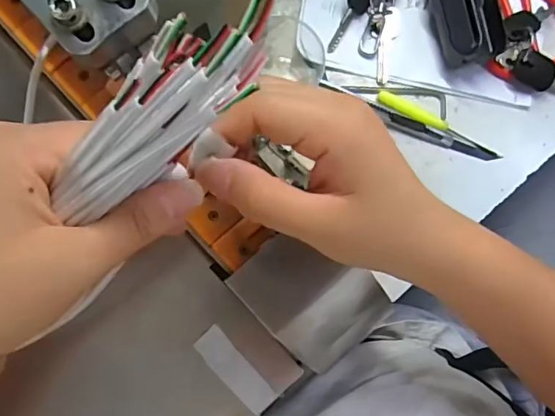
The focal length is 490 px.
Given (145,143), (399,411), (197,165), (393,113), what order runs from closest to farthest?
(145,143) → (197,165) → (399,411) → (393,113)

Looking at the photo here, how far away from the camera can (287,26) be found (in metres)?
0.404

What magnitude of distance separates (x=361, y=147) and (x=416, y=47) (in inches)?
10.38

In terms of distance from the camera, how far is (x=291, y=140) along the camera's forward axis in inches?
7.72

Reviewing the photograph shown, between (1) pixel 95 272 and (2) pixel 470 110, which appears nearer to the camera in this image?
(1) pixel 95 272

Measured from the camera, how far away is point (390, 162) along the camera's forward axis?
196mm

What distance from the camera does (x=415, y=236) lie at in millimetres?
210

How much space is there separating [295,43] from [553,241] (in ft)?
1.188

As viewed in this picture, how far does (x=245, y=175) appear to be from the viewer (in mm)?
203

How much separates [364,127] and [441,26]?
275 mm

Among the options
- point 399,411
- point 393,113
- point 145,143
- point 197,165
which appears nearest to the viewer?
point 145,143

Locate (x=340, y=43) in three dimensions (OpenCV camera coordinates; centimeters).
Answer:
(5.4, -13.7, 41.0)

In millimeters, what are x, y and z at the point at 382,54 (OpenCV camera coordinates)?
(91, -130, 411)

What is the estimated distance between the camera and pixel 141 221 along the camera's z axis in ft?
0.621

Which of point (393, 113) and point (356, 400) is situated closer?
point (356, 400)

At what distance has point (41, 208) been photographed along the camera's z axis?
0.173 m

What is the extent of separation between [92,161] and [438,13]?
34.9cm

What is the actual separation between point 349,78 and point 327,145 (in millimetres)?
237

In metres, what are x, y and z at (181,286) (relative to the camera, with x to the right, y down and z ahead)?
(-0.078, 0.065, 0.410)

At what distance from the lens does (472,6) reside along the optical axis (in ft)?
1.340

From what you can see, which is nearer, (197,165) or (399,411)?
(197,165)

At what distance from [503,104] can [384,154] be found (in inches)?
10.75

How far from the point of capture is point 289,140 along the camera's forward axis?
7.73 inches
